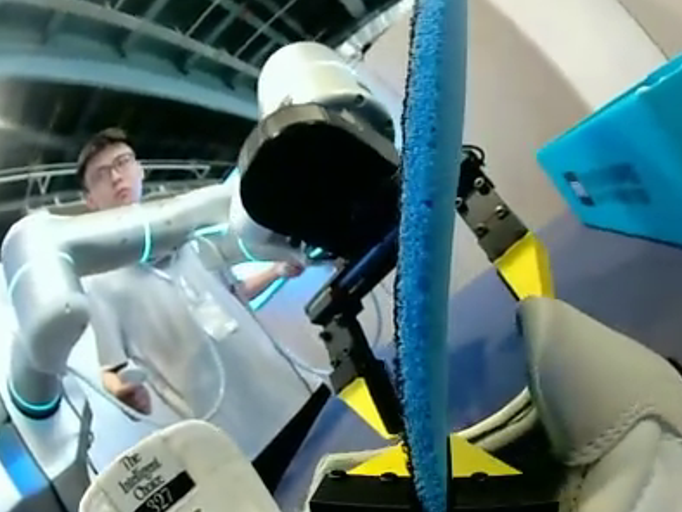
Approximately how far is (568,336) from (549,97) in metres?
1.613

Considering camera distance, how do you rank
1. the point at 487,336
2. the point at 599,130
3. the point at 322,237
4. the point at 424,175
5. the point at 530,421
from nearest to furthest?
the point at 424,175 < the point at 530,421 < the point at 322,237 < the point at 599,130 < the point at 487,336

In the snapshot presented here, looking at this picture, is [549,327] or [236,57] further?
[236,57]

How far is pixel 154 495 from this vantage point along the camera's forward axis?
109 mm

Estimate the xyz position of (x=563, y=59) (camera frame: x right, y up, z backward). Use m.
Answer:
(0.862, 0.887, -1.183)

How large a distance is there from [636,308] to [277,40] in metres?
6.320

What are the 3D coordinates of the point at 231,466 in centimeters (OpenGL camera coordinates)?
(-5.0, -8.1, -12.6)

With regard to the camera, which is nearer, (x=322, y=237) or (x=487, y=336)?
(x=322, y=237)

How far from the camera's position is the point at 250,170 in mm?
173

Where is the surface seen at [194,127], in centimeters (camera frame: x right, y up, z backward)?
(-260.8, 221.9, -567.7)

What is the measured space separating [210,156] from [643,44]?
638.6cm

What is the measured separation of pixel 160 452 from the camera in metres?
0.120

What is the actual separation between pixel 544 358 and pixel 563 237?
543mm

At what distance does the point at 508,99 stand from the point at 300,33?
5.148 m

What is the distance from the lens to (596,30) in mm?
1175

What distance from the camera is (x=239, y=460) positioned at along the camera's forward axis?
0.128 meters

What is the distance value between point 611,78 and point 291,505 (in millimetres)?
1850

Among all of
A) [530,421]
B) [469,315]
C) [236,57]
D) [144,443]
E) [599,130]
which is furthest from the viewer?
[236,57]

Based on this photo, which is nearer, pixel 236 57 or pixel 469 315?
pixel 469 315

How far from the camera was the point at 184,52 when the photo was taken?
4.478 metres

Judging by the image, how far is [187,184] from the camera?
636.9 cm

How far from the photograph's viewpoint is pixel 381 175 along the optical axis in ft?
0.650

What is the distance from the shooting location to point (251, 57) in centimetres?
528.1
